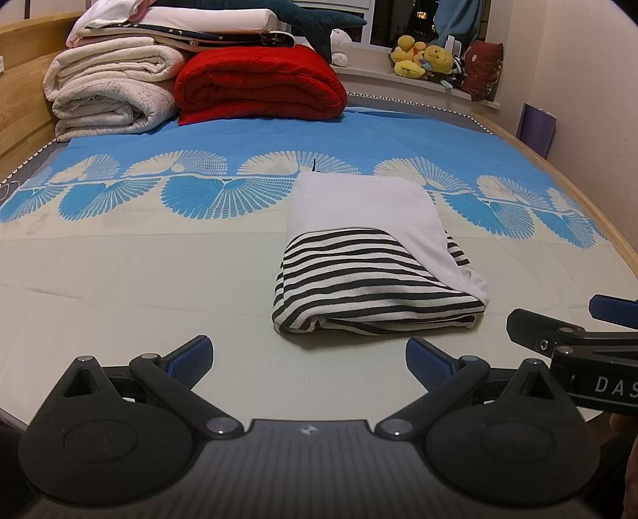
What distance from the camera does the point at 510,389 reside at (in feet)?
0.219

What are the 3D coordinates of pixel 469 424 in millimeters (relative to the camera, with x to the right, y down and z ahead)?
(37, 37, 54)

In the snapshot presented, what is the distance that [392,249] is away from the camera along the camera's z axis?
0.352 meters

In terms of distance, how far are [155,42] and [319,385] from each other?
1.141m

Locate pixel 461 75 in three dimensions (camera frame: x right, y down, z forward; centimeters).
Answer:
(84.7, -106.7, 126.4)

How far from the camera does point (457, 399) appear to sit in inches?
2.66

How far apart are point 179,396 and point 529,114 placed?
170.7 cm

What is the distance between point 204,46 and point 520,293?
1.145m

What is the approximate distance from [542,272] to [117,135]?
4.161 feet

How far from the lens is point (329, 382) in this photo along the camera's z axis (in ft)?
0.947

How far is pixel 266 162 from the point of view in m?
0.664

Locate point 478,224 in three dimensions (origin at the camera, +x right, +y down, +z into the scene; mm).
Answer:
(344, -81, 537)

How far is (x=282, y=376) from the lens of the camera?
0.951 ft

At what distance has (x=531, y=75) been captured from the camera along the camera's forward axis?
102.1cm

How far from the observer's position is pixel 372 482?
43mm

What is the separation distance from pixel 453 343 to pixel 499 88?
1624mm

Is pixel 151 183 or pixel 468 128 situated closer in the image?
pixel 151 183

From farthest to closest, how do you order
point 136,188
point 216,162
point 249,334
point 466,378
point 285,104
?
point 285,104 → point 216,162 → point 136,188 → point 249,334 → point 466,378

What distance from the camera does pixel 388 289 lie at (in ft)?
1.044

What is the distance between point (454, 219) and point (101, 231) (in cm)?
68.4

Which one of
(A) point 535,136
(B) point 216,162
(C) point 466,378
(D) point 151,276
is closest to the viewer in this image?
(C) point 466,378

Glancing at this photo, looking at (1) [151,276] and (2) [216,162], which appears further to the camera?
(2) [216,162]

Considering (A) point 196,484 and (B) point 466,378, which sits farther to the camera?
(B) point 466,378
